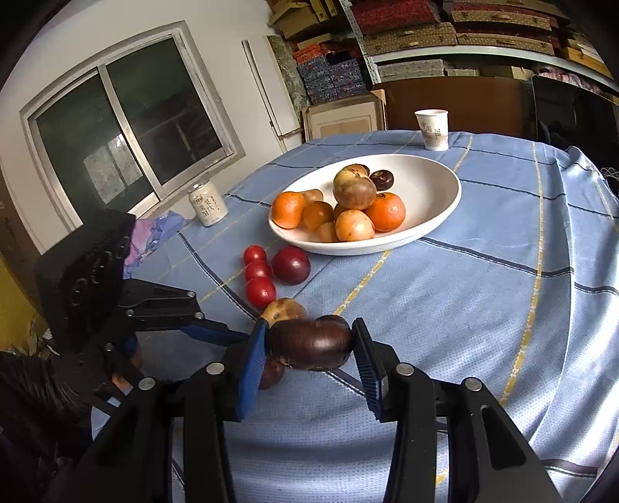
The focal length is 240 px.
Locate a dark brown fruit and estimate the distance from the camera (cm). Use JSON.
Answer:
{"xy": [309, 344], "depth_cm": 10.3}

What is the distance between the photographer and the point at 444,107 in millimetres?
901

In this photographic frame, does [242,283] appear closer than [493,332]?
No

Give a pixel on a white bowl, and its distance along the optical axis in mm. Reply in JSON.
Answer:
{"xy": [425, 182], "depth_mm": 304}

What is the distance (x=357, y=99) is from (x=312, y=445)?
62.59 inches

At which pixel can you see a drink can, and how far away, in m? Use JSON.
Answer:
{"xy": [206, 202], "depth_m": 0.446}

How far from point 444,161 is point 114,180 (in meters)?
1.568

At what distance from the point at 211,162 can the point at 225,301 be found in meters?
1.412

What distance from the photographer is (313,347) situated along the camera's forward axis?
10.2 cm

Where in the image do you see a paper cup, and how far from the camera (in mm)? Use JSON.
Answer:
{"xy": [431, 127], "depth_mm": 382}

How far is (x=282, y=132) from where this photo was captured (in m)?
1.531

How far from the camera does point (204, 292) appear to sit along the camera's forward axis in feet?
0.992

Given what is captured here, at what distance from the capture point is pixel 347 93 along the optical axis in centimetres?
130.9

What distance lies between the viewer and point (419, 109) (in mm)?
1009

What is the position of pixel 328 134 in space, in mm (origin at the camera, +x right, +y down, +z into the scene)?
(117, -877, 1450)

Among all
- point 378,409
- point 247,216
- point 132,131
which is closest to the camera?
point 378,409

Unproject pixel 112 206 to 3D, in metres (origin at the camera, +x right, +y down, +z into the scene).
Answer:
(-1.186, -0.343, 1.024)

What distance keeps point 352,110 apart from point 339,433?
5.104ft

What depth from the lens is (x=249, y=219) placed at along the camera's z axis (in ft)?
1.405

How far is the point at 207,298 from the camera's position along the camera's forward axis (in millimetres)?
288

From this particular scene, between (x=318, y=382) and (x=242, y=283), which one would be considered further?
(x=242, y=283)
